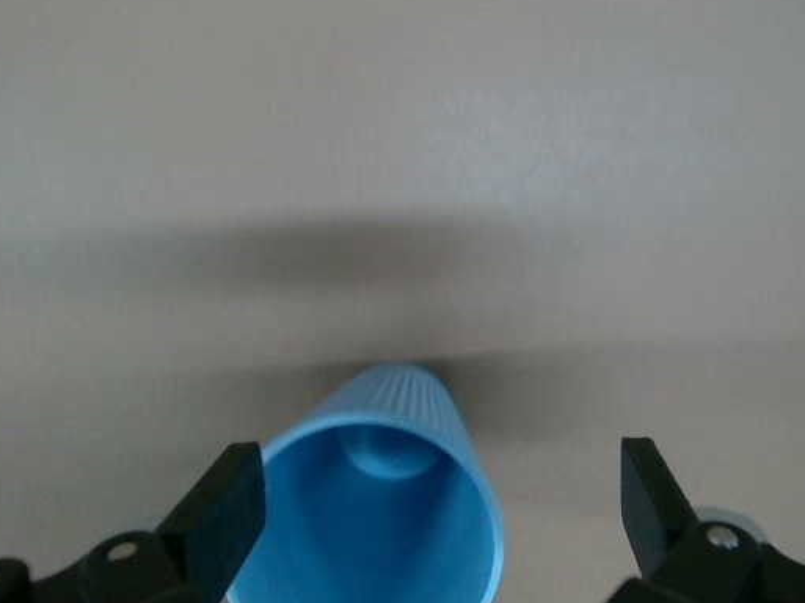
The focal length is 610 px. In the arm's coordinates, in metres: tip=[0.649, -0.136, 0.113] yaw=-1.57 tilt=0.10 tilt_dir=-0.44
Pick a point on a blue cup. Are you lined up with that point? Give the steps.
Blue cup: at (382, 511)
Where the gripper would land: (446, 354)
Gap right in the image ≈ -0.027 m
Gap up in the image ≈ -0.060 m
Image right, in the arm's axes = (cos(yaw), sin(yaw)) = (cos(-1.57), sin(-1.57)) = (0.001, -1.000)
Image up, in the arm's axes = (-sin(yaw), cos(yaw)) = (1.000, 0.001)
Move = gap right · image right + gap up · image up = -0.027 · (0.001, -1.000) + (-0.060) · (1.000, 0.001) = (-0.060, 0.027) m
New position = tip + move = (0.649, -0.136) + (-0.060, 0.027) = (0.589, -0.109) m
Distance to move = √((-0.060)² + 0.027²) = 0.066 m
Lined up (within 0.02 m)? 0.066 ≥ 0.02, so no
